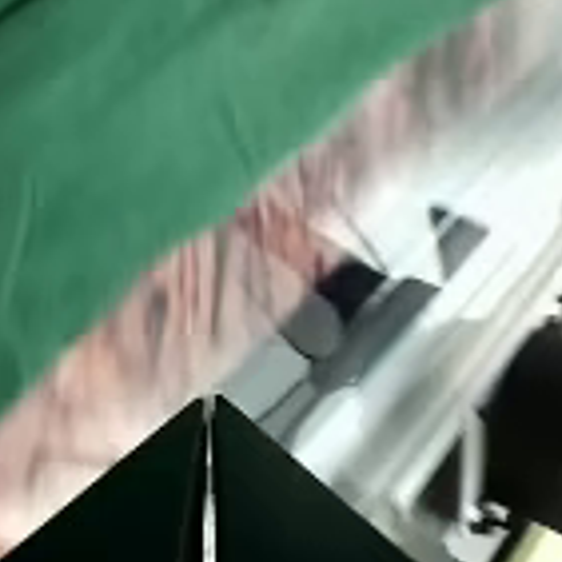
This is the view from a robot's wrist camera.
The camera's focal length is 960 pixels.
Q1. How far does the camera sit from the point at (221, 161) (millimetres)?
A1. The camera is 367 millimetres from the point at (221, 161).

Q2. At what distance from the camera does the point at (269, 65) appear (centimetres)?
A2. Roughly 37.0 centimetres from the viewpoint.

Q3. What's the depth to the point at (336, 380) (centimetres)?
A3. Approximately 52.7 centimetres.

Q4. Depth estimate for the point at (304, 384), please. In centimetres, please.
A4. About 51.0 centimetres.

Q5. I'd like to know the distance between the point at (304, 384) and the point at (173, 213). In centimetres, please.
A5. approx 18.4 centimetres

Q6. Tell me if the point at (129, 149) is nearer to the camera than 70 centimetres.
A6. yes

